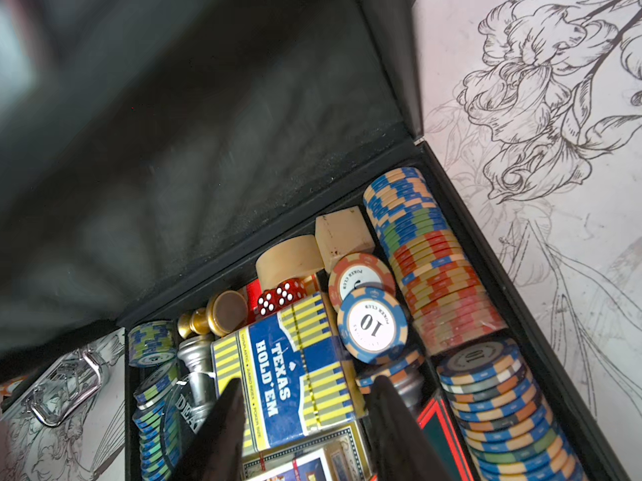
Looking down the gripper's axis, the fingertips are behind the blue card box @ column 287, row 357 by 79 mm.
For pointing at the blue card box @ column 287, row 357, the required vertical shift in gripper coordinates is down.
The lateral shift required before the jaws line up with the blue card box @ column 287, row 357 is 12 mm left.
